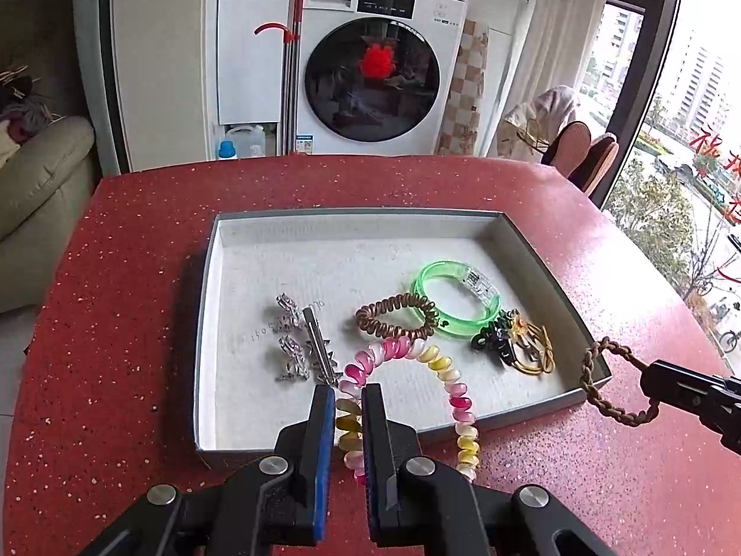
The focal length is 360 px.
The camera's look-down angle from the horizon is 43 deg.
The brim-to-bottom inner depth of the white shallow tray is 29 mm.
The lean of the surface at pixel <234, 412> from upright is 89 deg.
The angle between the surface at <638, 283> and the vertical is 90 deg.
